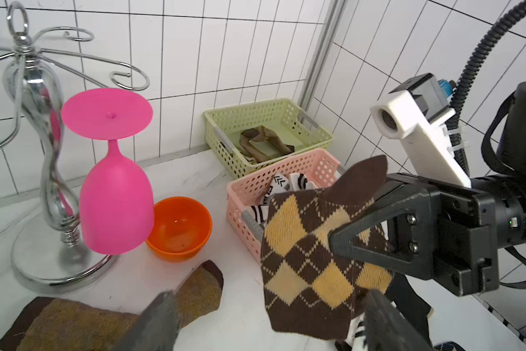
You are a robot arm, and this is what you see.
Does the brown sock located at (58, 328) lie on the left-hand or right-hand side of the gripper?
left

How far does the TCP still need to travel forward to reach the level of the brown sock located at (58, 328) (centimeters)?
about 14 cm

What vertical offset, in the gripper frame, lies between the brown sock located at (58, 328) and the gripper's approach axis (centimeters)?
25 cm down

